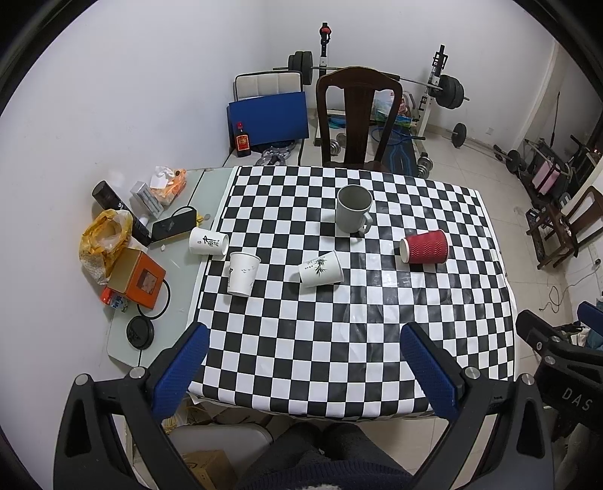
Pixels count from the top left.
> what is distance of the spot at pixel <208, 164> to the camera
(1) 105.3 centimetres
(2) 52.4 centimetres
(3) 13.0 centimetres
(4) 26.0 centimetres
1
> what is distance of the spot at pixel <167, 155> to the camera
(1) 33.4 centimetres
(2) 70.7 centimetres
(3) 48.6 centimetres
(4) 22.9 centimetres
2
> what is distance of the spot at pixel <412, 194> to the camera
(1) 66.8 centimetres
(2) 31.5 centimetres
1
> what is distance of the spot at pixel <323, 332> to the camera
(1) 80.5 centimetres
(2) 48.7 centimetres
2
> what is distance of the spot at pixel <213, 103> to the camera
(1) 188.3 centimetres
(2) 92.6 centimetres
2
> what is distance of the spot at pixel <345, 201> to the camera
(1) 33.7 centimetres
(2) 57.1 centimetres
2
